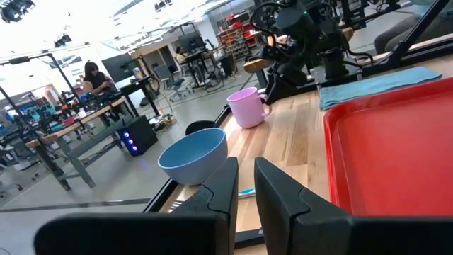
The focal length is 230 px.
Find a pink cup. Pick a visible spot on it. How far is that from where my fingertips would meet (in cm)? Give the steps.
Where the fingertips would meet: at (249, 169), depth ≈ 11.0 cm
Pink cup: at (244, 100), depth ≈ 60.5 cm
Ahead = object depth − fingertip depth = 60.5 − 11.0 = 49.5 cm
Right of the fingertips ≈ 3.3 cm
Down from the fingertips ≈ -9.6 cm
Distance = √(ahead² + right² + down²) = √(49.5² + 3.3² + (-9.6)²) = 50.5 cm
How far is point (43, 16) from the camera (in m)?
4.44
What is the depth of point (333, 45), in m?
0.63
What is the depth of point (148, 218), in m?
0.04
